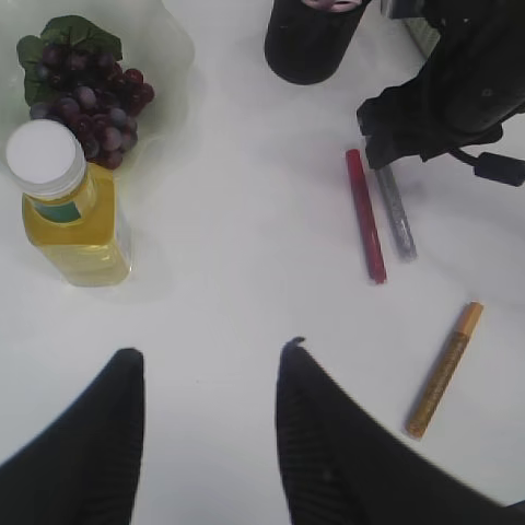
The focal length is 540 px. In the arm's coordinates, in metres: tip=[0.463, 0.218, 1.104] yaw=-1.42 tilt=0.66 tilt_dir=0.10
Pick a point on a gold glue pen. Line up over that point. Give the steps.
Gold glue pen: pixel (443, 366)
Where the gripper would land: (186, 399)
Error right in the picture ≈ 0.213 m
Error up in the picture ≈ 0.029 m
Picture right, in the arm's axes = (cos(yaw), sin(yaw)) = (cos(-1.42), sin(-1.42)) = (0.150, -0.989)
Picture up, in the arm's axes = (-sin(yaw), cos(yaw)) = (0.989, 0.150)
Move = error right × picture right + error up × picture up = 0.213 × (0.150, -0.989) + 0.029 × (0.989, 0.150) = (0.061, -0.206) m
Target = tip + move = (0.463, 0.218) + (0.061, -0.206) = (0.524, 0.012) m
Distance to move = √(0.061² + (-0.206)²) = 0.215 m
Lined up before moving (within 0.02 m)? 0.215 ≥ 0.02, so no
